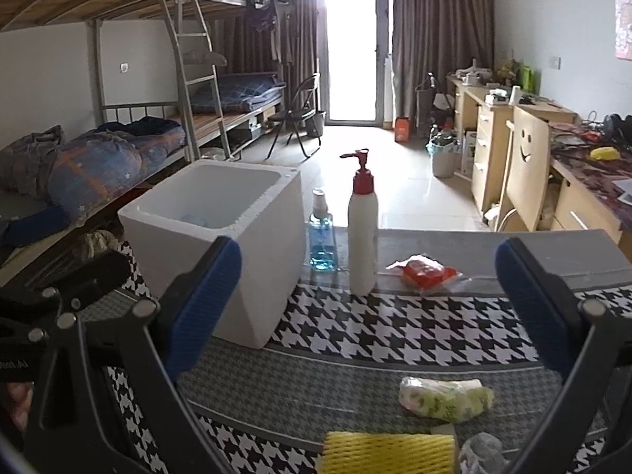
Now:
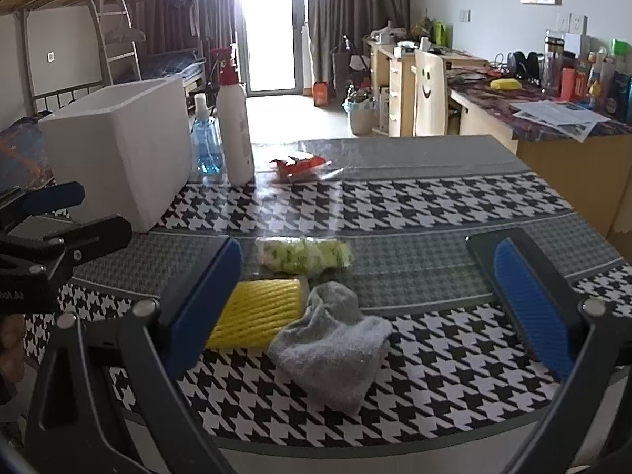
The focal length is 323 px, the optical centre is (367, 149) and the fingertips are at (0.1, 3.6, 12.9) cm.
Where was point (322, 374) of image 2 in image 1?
out of view
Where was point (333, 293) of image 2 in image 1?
[485, 447]
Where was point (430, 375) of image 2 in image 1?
out of view
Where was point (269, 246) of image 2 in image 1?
[416, 393]
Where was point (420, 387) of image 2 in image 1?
out of view
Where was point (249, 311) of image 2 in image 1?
[404, 470]
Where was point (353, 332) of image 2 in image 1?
out of view
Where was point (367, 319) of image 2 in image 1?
[507, 463]
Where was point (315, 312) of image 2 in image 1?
[472, 469]
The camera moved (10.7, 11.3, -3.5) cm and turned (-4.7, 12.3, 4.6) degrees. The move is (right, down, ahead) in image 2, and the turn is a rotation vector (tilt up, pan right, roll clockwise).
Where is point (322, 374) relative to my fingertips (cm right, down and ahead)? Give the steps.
Match in image 1: out of view, so can't triangulate
Depth ≈ 16.6 cm
Right of the camera ≈ -2.8 cm
Down from the camera ≈ 14.2 cm
From the fingertips = (right, down, depth) - fingertips = (-2.8, 14.2, 16.6) - (0.1, 3.6, 12.9) = (-2.9, 10.6, 3.7) cm
Is that point where the fingertips would close? no
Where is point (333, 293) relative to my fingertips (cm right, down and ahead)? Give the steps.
Match in image 1: (485, 447)
Lens distortion: too large to triangulate
Depth ≈ 24.2 cm
Right of the camera ≈ -2.8 cm
Down from the camera ≈ 11.7 cm
From the fingertips = (right, down, depth) - fingertips = (-2.8, 11.7, 24.2) - (0.1, 3.6, 12.9) = (-2.9, 8.1, 11.3) cm
Is that point where the fingertips would close? no
